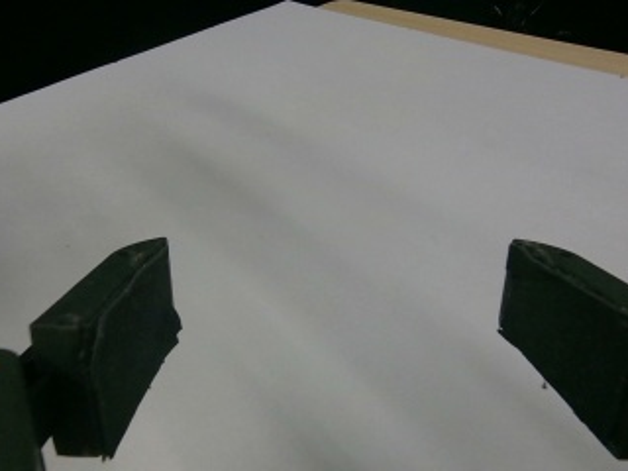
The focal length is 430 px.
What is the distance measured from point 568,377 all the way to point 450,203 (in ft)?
0.568

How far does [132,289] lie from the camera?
74 mm

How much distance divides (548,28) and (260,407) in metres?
2.041

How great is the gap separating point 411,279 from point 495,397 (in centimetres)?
6.3

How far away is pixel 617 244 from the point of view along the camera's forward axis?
0.210 meters

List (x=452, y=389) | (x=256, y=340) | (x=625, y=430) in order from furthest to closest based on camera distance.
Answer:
(x=256, y=340) > (x=452, y=389) > (x=625, y=430)

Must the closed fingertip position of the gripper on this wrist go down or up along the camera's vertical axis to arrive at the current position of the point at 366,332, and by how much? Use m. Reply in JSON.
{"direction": "down", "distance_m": 0.036}

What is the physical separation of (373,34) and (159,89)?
0.729ft

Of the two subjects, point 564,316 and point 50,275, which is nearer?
point 564,316

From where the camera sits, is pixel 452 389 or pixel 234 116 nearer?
pixel 452 389

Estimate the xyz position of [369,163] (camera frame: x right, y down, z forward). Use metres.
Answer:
(0.036, -0.046, 0.276)

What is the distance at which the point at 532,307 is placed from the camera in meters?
0.086

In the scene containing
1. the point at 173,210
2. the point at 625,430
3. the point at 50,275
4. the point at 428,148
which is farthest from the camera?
the point at 428,148

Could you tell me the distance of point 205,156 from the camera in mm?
301

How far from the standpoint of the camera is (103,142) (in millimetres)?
329

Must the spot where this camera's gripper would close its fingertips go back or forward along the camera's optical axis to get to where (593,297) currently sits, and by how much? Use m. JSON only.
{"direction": "back", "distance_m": 0.040}

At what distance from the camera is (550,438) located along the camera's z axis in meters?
0.149

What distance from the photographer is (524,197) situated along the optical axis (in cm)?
24.1

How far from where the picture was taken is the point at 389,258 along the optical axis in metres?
0.216

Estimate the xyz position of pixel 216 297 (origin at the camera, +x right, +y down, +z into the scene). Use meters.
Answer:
(-0.048, 0.030, 0.207)

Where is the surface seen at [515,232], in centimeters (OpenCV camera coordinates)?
(10.3, -0.1, 22.2)

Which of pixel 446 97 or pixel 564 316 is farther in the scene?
pixel 446 97

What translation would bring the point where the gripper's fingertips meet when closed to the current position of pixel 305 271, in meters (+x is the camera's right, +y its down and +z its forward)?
(-0.009, 0.012, 0.102)

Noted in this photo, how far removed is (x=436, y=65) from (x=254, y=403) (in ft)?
1.064

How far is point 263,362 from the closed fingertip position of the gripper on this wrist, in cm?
8.6

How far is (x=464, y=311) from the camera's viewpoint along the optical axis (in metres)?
0.190
